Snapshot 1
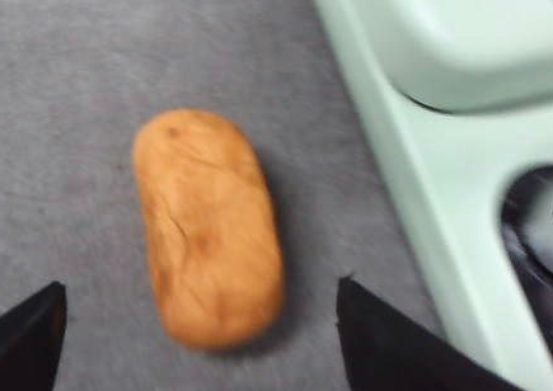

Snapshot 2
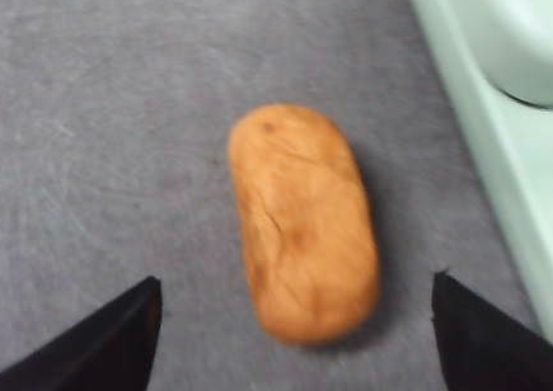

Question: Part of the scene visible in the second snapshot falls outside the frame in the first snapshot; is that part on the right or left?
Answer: Left

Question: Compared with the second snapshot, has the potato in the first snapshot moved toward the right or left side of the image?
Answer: Left

